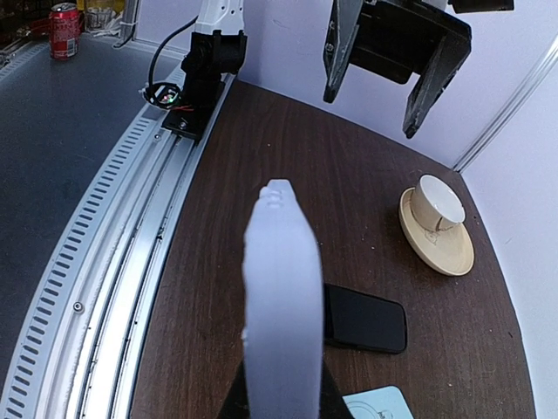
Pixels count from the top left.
distant one of the spot at pixel 419,353, the spot at pixel 44,333 - The spot at pixel 419,353
depth reading for the spot at pixel 522,294 - 51.0 cm
the spot at pixel 522,294 to the spot at pixel 242,153 straight line - 68.7 cm
